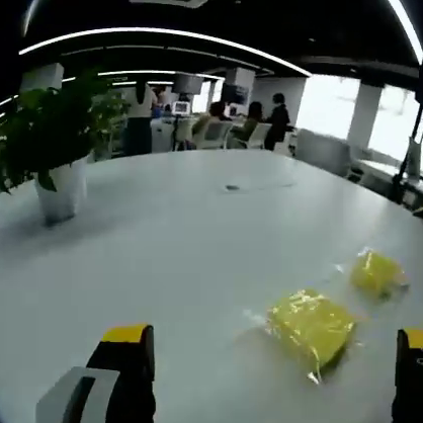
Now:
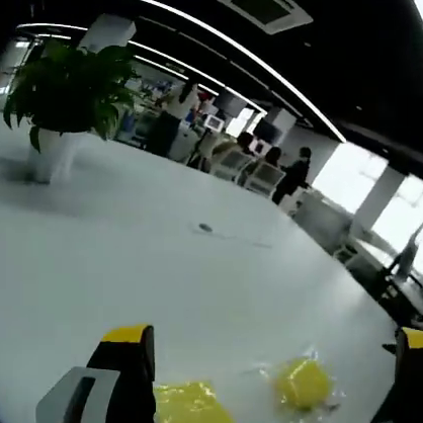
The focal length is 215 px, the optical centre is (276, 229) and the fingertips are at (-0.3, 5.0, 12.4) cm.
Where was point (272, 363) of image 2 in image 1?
[344, 264]
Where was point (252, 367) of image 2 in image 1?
[328, 273]
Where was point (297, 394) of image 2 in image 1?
[375, 278]
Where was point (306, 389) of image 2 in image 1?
[381, 275]
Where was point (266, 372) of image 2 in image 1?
[344, 271]
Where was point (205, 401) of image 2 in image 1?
[316, 300]
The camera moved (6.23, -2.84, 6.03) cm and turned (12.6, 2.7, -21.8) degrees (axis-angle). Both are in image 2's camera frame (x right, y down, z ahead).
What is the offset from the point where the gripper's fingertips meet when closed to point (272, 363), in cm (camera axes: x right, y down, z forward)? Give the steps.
Same point in image 1: (344, 264)
Lens distortion: large, but it mostly cancels out here
Corrected for the turn = (344, 264) rotated by (-12.6, -2.7, 21.8) degrees = (310, 336)
Disparity in x = 310 - 272 = 38 px
Pixels from centre = 310 - 276 = 34 px
Depth = (focal length * move right - pixels from centre * move ahead) / disparity = (215 * 6.23 - 34 * 6.03) / 38 = (1339.45 - 205.02) / 38 = 1134.43 / 38 = 29.9 cm
Right of the camera ~ -0.6 cm
Down from the camera ~ 21.6 cm
Offset = (right, down, depth) - fingertips = (-0.6, 21.6, 29.9) - (-0.3, 5.0, 12.4) = (-0.3, 16.6, 17.5) cm
Would the fingertips close on that exact spot? no
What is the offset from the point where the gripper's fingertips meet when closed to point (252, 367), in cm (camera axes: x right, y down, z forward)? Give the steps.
Same point in image 1: (328, 273)
Lens distortion: too large to triangulate
Estimated depth ~ 26.9 cm
Right of the camera ~ -3.5 cm
Down from the camera ~ 20.5 cm
Offset = (right, down, depth) - fingertips = (-3.5, 20.5, 26.9) - (-0.3, 5.0, 12.4) = (-3.2, 15.5, 14.5) cm
Would the fingertips close on that exact spot? no
